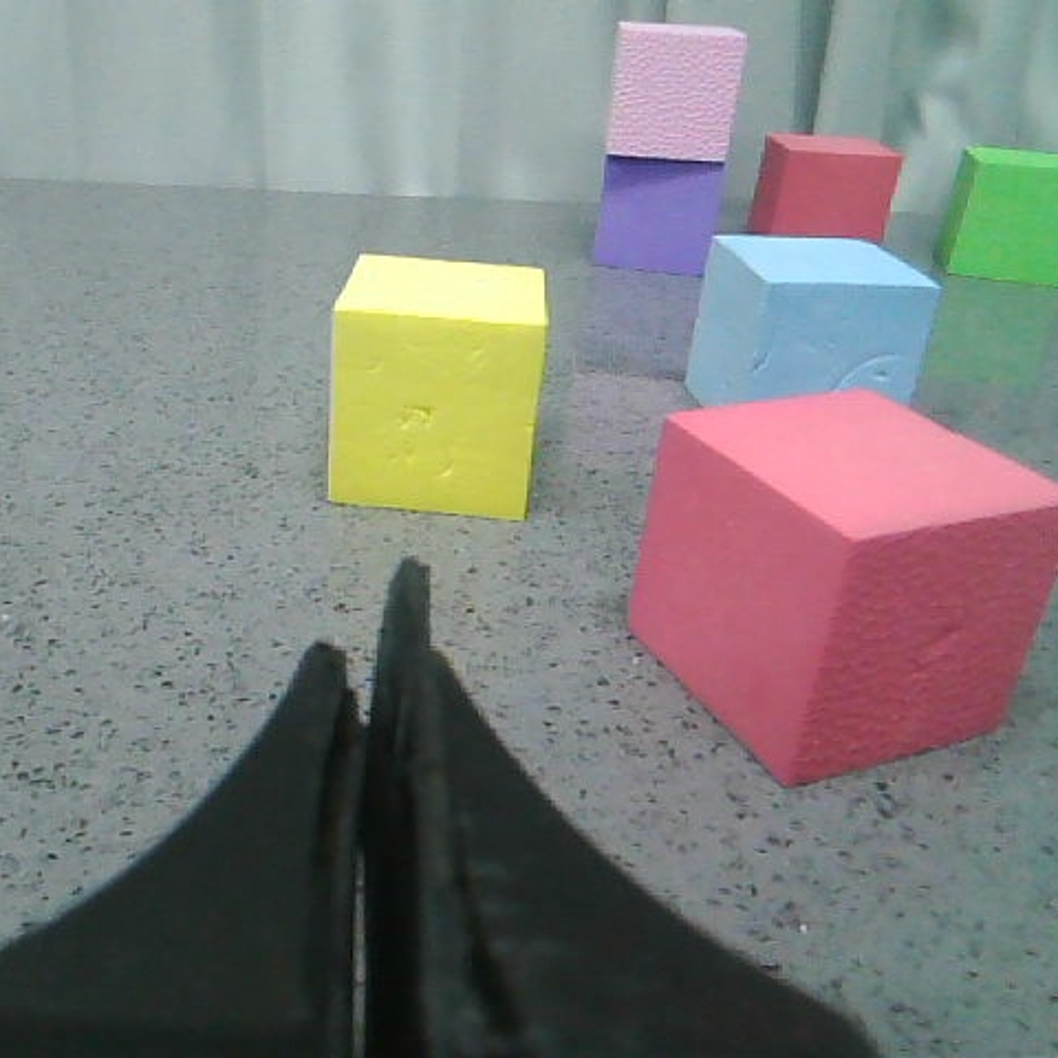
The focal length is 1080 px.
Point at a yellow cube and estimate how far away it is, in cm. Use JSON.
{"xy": [439, 386], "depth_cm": 30.7}
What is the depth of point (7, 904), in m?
0.19
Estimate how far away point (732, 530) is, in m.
0.23
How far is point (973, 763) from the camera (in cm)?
23.3
